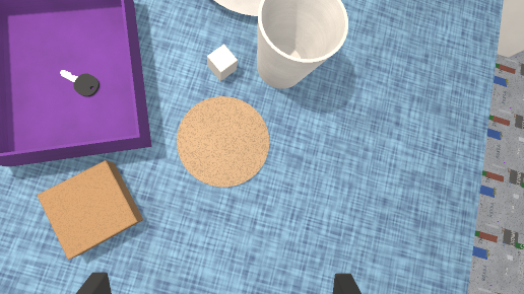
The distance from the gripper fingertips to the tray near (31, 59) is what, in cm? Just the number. 32.9
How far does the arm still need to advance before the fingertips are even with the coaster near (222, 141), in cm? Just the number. 20.4
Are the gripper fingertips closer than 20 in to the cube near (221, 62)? Yes
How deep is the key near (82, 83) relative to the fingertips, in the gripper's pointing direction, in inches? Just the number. 8.4
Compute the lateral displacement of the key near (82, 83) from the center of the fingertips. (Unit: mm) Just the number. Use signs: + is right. -167
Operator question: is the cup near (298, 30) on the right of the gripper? Yes
